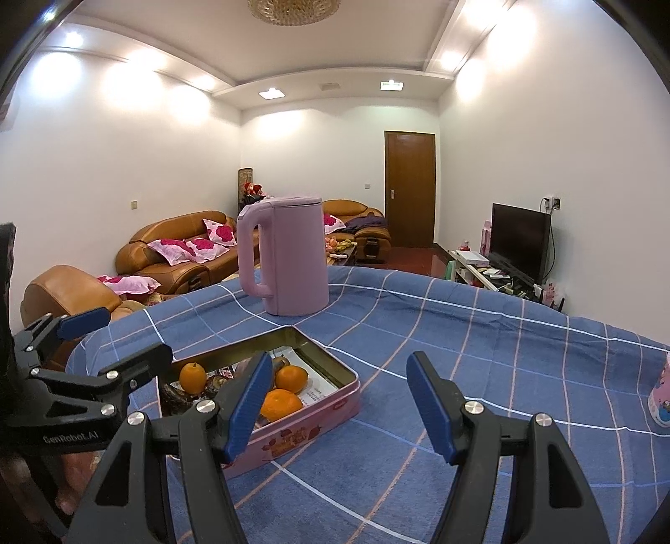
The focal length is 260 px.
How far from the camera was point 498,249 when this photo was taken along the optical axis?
1760 millimetres

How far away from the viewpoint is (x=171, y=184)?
2.549 meters

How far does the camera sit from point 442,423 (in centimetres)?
7.6

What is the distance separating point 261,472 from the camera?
7.11 inches

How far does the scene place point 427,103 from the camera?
3.443 meters

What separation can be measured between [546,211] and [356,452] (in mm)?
1807

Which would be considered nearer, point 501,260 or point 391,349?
point 391,349

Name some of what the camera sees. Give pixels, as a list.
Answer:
- small pink container [661, 397]

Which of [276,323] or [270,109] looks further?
[270,109]

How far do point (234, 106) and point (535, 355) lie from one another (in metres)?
5.203

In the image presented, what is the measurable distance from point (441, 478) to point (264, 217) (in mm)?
427

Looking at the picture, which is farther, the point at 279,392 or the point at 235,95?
the point at 235,95

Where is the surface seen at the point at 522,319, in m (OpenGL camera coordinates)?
(0.297, -0.052, -0.335)

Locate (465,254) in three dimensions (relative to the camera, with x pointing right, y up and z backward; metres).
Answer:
(1.123, 0.296, -2.056)

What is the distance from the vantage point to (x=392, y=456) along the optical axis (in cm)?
19.8

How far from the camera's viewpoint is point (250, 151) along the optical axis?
4.082 meters

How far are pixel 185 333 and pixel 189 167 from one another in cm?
349.6

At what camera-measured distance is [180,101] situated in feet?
7.462
